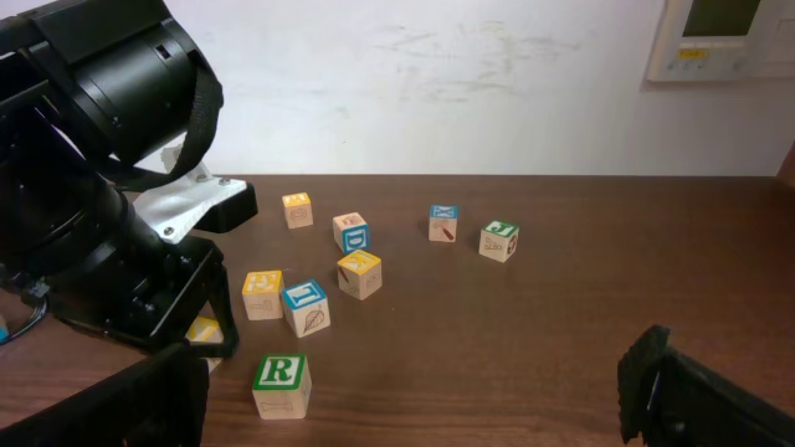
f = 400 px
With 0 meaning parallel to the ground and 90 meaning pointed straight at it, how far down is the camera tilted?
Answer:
30 degrees
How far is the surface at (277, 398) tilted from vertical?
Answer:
0 degrees
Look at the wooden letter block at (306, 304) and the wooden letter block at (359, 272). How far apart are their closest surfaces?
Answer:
34 mm
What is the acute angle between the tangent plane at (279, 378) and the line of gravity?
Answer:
89 degrees
